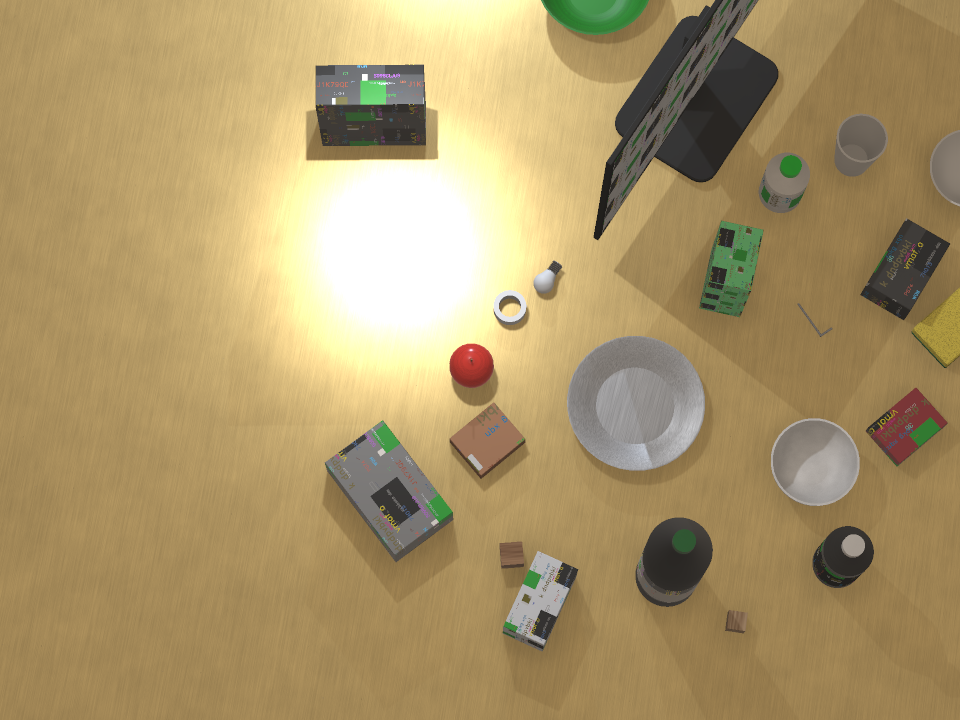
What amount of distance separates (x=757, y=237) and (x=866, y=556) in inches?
18.44

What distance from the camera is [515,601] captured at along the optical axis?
3.484 m

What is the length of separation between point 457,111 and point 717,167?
0.392 metres

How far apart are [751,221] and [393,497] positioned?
671 millimetres

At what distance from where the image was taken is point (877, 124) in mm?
3627

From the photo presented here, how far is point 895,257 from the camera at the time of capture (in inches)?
142.36

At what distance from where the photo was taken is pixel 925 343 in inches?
143.03

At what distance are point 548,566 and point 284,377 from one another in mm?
479

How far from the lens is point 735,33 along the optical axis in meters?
3.656

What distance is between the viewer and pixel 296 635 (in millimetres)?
3550

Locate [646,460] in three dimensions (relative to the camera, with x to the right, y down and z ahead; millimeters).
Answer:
(237, 143, 3592)

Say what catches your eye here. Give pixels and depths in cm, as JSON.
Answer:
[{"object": "plate", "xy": [636, 403], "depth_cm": 362.5}]

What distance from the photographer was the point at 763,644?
11.647 ft

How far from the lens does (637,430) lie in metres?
3.616

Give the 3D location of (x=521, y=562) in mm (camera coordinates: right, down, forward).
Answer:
(58, 284, 3543)
